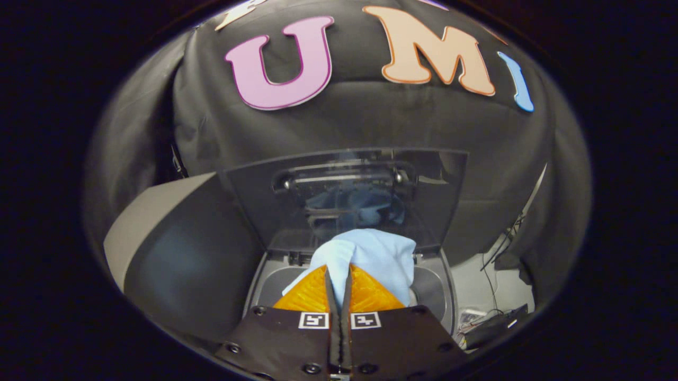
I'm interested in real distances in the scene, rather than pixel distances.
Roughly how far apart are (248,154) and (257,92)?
191mm

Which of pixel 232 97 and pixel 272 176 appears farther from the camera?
pixel 232 97

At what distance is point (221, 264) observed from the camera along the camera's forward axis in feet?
0.68

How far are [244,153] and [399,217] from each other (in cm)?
41.5

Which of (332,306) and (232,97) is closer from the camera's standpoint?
(332,306)

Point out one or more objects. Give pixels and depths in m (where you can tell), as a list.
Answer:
- grey top-loading washing machine [439, 289]: 0.219 m
- pale blue cloth garment [371, 256]

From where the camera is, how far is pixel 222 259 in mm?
212

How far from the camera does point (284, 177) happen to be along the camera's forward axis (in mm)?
225

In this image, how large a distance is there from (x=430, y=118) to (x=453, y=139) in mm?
84

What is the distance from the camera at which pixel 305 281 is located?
104mm

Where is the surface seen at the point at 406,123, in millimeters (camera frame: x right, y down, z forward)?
(135, -182, 321)

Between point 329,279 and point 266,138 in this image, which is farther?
point 266,138

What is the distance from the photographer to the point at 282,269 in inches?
11.54

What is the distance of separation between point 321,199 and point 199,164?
1.597 ft

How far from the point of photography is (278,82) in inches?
10.77

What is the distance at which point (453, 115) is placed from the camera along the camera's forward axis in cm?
28.8

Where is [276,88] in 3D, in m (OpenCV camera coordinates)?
(-0.144, -0.271, 0.283)

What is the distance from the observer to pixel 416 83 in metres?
0.25
